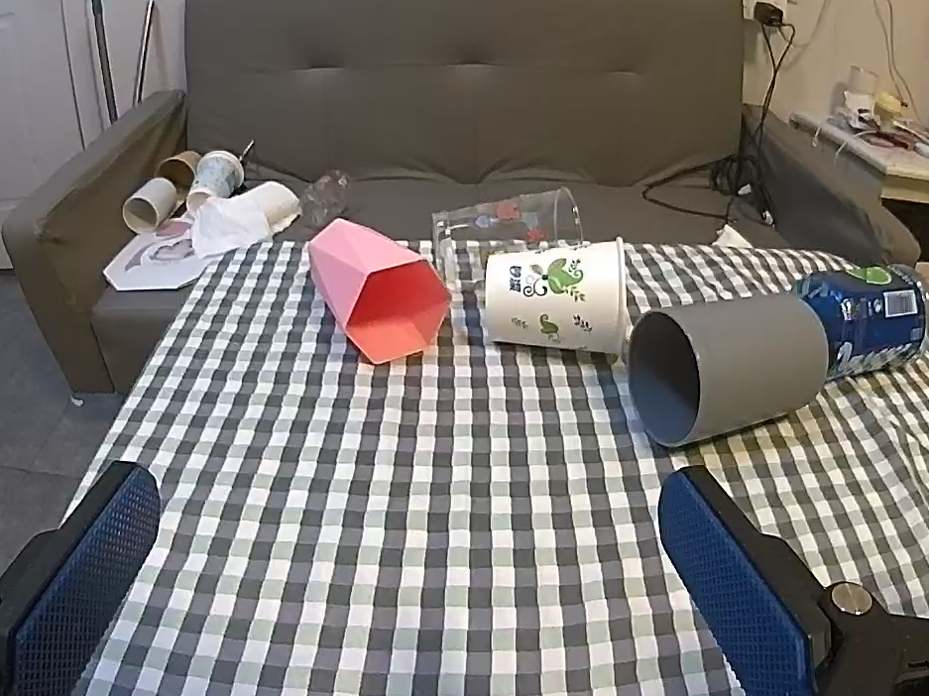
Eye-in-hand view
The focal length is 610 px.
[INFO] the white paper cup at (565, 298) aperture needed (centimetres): 6
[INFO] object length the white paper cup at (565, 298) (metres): 0.08
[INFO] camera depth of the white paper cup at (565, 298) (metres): 0.34
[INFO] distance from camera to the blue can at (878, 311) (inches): 12
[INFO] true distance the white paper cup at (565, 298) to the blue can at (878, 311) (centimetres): 21
